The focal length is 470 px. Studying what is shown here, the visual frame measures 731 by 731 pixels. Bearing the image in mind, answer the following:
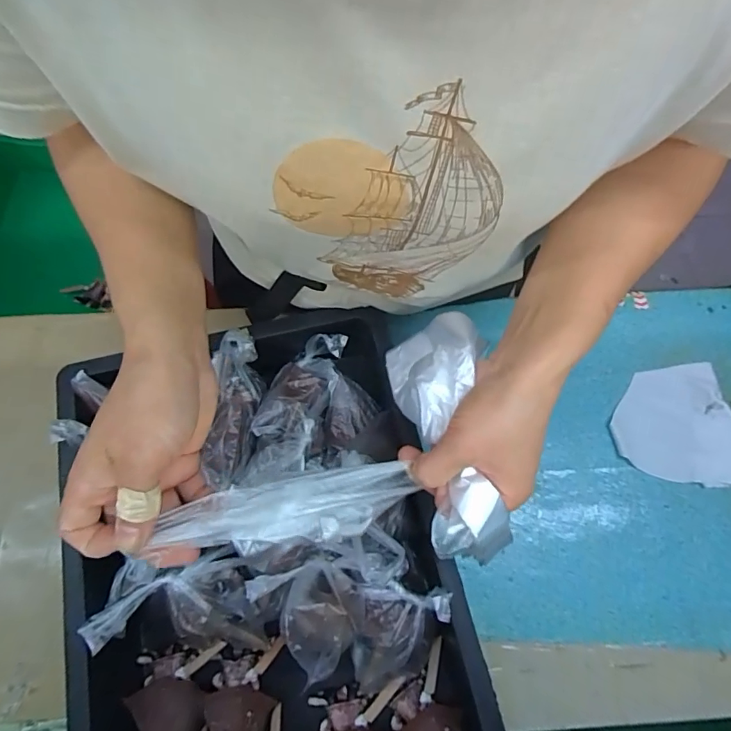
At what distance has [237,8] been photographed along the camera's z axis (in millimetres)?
168

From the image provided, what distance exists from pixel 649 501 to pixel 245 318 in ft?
1.539

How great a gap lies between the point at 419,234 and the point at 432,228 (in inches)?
0.41

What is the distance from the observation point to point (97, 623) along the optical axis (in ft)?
1.177

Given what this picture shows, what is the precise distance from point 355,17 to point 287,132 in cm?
5.6

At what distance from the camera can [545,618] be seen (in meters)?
0.462

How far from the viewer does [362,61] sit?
0.181 m

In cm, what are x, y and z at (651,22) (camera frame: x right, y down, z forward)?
(10.1, -12.1, 16.6)

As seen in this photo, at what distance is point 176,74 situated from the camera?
195mm

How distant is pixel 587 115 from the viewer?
20.0 cm

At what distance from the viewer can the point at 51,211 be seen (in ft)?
2.793

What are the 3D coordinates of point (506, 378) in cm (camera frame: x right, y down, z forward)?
(8.5, 0.8, 28.5)

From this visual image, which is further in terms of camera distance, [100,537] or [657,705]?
[657,705]

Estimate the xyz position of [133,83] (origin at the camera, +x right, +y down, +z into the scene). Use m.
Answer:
(-0.102, -0.124, 0.208)

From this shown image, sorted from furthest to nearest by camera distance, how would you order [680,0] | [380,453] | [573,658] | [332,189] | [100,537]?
[573,658] → [380,453] → [100,537] → [332,189] → [680,0]

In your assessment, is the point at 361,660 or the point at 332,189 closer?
the point at 332,189

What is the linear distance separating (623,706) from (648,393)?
313mm

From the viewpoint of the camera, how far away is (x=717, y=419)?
52.0 centimetres

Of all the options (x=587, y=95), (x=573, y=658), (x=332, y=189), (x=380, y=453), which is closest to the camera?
(x=587, y=95)

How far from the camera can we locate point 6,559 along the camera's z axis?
47.3cm

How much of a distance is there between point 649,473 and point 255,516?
1.447ft

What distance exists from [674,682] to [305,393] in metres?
0.452
